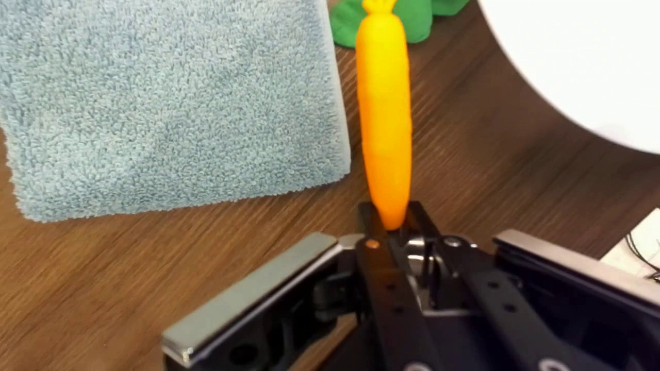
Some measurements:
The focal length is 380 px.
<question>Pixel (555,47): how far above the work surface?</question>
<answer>about 6.5cm</answer>
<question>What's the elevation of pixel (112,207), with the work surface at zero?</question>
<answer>about 1.8cm</answer>
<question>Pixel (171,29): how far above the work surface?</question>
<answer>about 2.0cm</answer>
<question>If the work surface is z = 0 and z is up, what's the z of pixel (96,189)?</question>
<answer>about 2.5cm</answer>
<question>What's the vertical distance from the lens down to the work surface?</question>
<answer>about 21.9cm</answer>
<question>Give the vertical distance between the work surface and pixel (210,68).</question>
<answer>about 1.8cm</answer>
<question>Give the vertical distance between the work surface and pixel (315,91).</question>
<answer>about 2.1cm</answer>
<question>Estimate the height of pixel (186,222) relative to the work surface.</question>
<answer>about 0.0cm</answer>
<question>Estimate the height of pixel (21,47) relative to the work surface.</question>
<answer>about 2.4cm</answer>
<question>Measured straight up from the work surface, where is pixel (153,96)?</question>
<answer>about 2.1cm</answer>
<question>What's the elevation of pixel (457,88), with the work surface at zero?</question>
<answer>about 0.0cm</answer>
